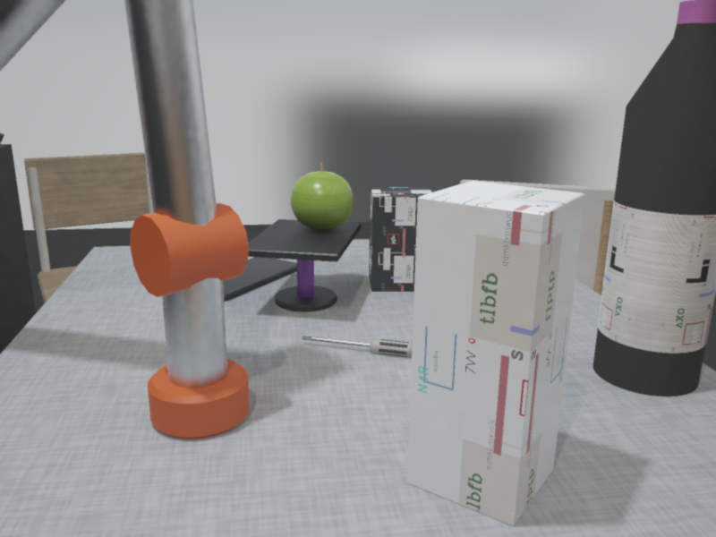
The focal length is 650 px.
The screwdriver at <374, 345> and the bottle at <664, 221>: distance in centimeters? 27.1 centimetres
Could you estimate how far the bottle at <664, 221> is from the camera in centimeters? 50.8 centimetres
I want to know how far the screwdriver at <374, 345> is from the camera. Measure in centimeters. 61.7 centimetres
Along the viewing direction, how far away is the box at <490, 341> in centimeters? 36.8 centimetres
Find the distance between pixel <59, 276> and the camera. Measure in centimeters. 222.8 centimetres
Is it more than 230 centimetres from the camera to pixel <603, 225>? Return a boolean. false
